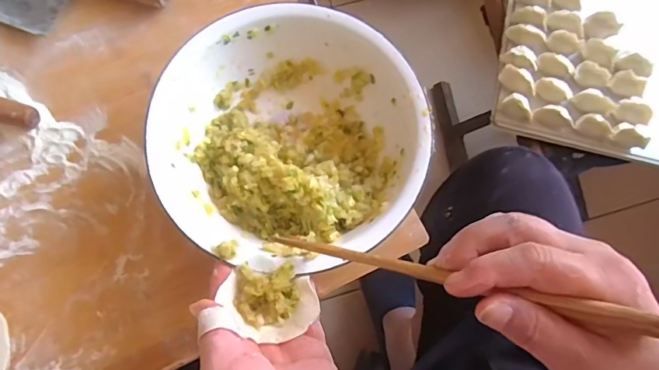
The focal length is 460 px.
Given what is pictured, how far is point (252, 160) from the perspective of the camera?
384mm

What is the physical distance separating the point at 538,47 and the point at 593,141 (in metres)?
0.145

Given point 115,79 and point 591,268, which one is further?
point 115,79

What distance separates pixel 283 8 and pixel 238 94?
3.51 inches

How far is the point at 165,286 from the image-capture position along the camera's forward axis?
398mm

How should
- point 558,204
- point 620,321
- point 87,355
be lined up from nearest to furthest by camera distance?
1. point 620,321
2. point 87,355
3. point 558,204

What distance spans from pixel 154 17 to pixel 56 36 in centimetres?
10.0

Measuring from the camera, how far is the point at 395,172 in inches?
15.37

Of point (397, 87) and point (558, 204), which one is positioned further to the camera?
point (558, 204)

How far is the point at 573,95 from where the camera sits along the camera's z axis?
2.095ft

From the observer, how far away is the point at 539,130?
643mm

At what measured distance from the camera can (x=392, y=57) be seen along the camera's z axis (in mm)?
394

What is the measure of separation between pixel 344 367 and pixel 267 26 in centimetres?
63.4

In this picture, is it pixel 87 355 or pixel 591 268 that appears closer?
pixel 591 268

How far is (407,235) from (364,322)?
1.508 ft

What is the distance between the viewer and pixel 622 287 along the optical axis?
0.242 m

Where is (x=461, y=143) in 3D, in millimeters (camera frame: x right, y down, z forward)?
(267, -86, 970)

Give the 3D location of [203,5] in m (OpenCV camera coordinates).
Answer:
(-0.131, -0.187, 0.465)

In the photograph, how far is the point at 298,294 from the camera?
1.101ft

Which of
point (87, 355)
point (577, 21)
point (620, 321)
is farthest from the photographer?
point (577, 21)

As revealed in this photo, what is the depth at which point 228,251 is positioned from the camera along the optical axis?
337 mm

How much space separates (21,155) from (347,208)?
1.008 ft

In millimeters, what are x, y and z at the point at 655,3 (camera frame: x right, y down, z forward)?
(535, -301, 799)
